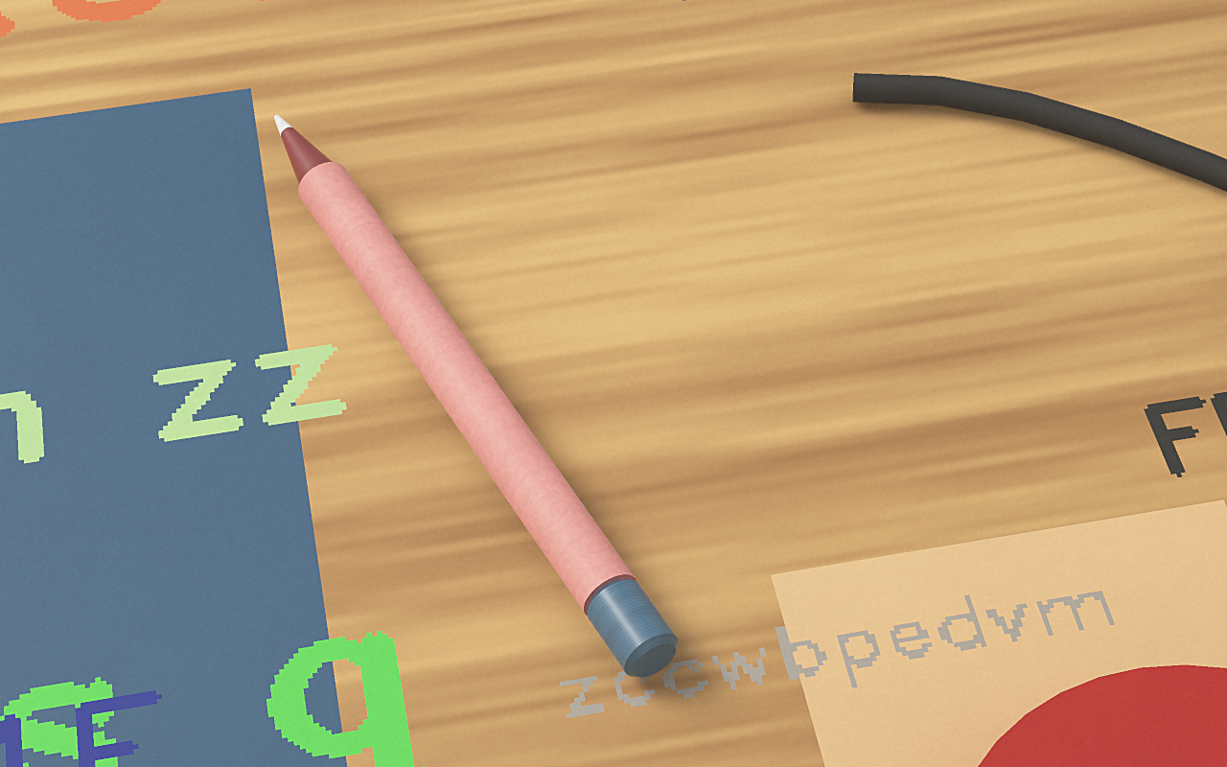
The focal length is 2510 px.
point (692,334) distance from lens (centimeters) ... 39.7
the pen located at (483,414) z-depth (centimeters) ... 37.6
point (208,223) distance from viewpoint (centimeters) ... 41.4
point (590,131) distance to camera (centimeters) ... 42.7
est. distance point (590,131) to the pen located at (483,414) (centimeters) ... 7.1
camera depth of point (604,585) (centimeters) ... 35.7
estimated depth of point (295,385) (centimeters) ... 39.2
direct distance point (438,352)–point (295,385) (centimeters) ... 2.4
